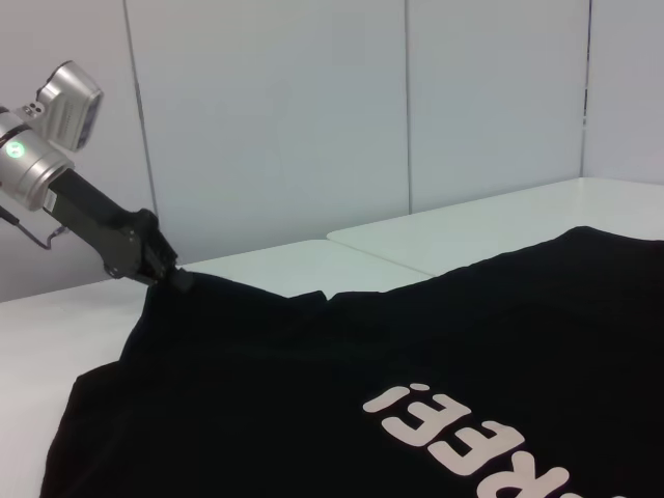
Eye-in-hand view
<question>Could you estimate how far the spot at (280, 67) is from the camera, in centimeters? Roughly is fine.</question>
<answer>around 87 cm</answer>
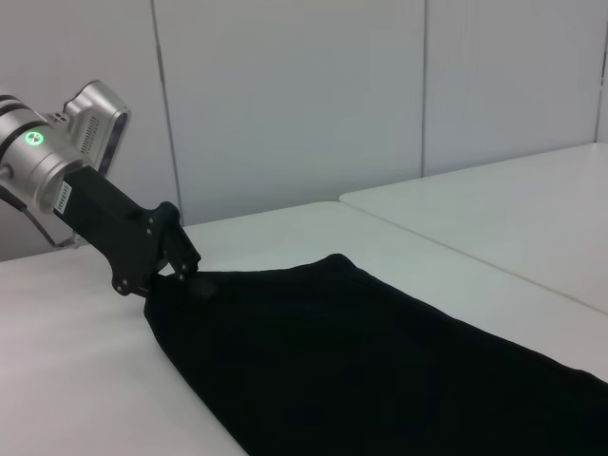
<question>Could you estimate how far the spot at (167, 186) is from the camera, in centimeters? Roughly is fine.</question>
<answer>around 80 cm</answer>
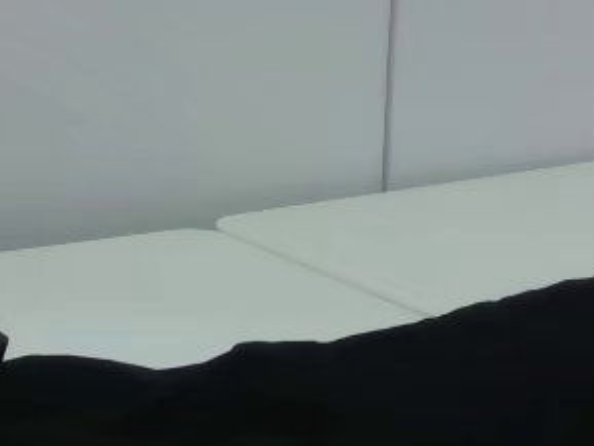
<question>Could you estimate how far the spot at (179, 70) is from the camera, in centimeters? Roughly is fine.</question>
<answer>around 92 cm</answer>
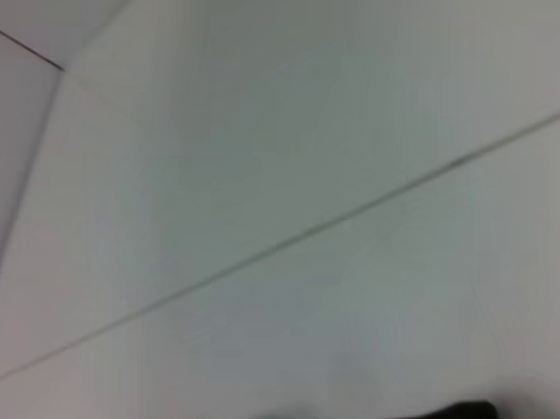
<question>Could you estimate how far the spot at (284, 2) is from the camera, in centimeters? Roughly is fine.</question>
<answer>around 60 cm</answer>
